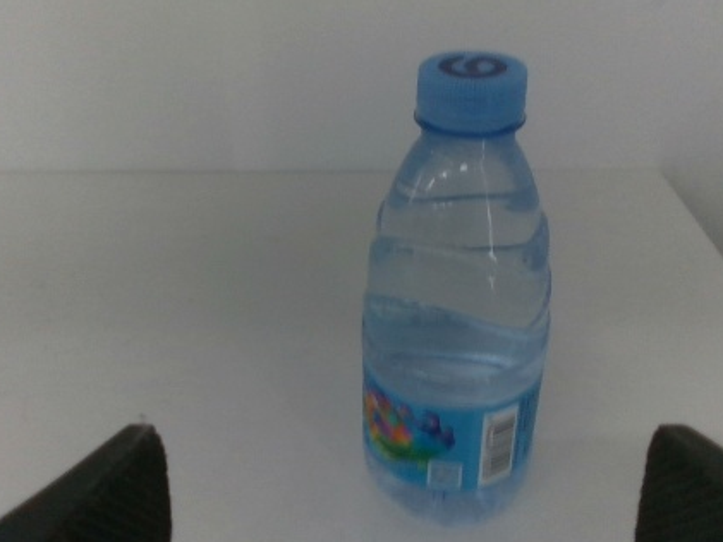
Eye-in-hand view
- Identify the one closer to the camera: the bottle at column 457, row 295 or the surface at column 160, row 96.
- The bottle at column 457, row 295
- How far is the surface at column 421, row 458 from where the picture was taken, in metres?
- 0.276m
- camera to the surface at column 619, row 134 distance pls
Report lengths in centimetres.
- 54.0cm
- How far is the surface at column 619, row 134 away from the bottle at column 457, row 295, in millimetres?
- 343mm
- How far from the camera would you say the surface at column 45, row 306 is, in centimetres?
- 42.5cm
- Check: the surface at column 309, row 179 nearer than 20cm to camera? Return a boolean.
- False
